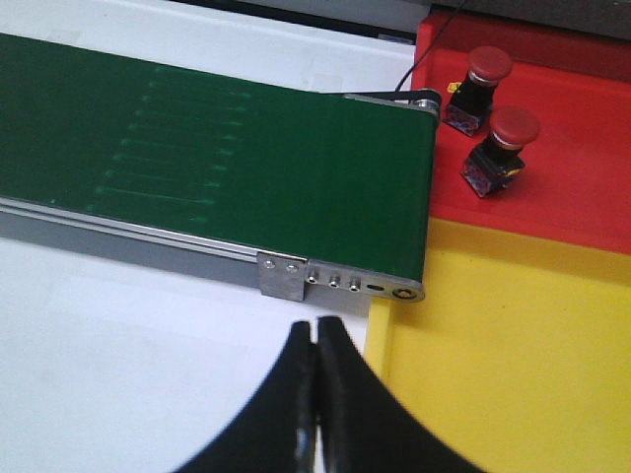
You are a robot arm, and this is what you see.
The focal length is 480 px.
Horizontal move in the image needed to bring the metal bracket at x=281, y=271 to the red button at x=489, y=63: right.
Sliding the yellow tray at x=509, y=362 over to the red tray at x=570, y=196 would move it in the image in this vertical direction: up.
To place the metal bracket at the yellow tray at x=509, y=362, the robot would have to move it horizontally to the right in the image.
Since the metal bracket won't move, the red tray at x=570, y=196 must go to the left in the image to meet it.
